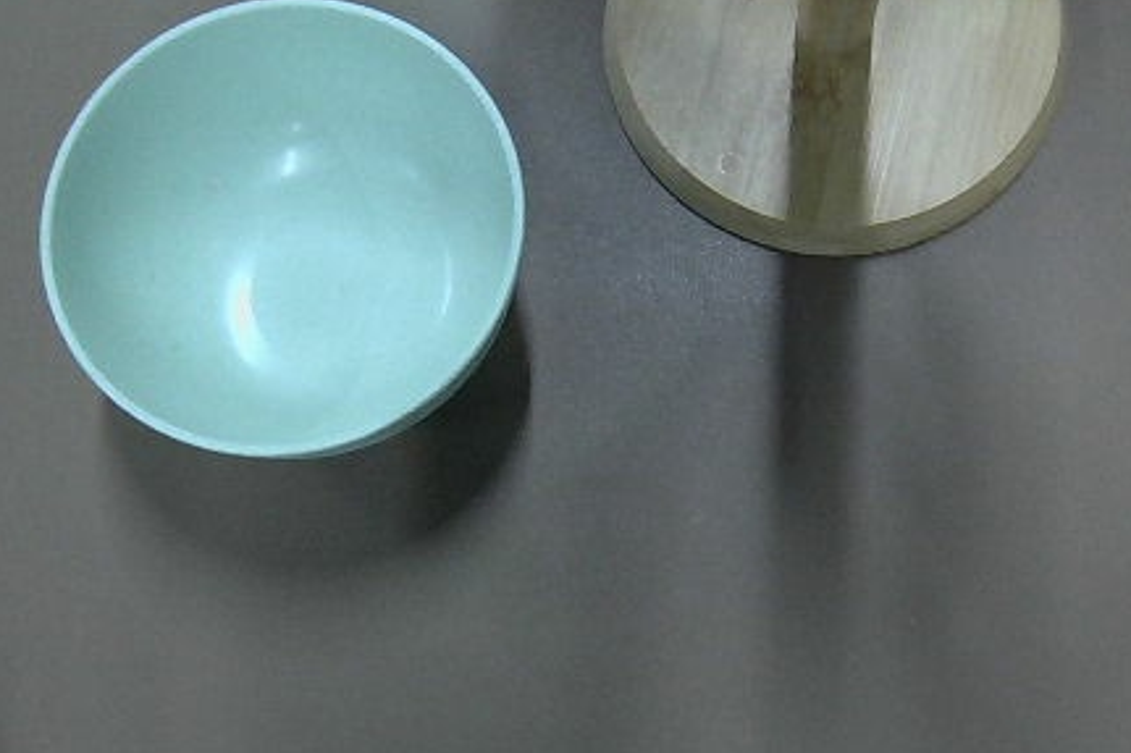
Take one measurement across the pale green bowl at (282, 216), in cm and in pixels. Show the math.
Real size ≈ 13.2 cm
Edges: (43, 226), (520, 226)
Apparent size = 520 − 43 = 477 px
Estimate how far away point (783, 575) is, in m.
0.370
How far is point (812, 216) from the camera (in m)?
0.379
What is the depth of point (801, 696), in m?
0.364
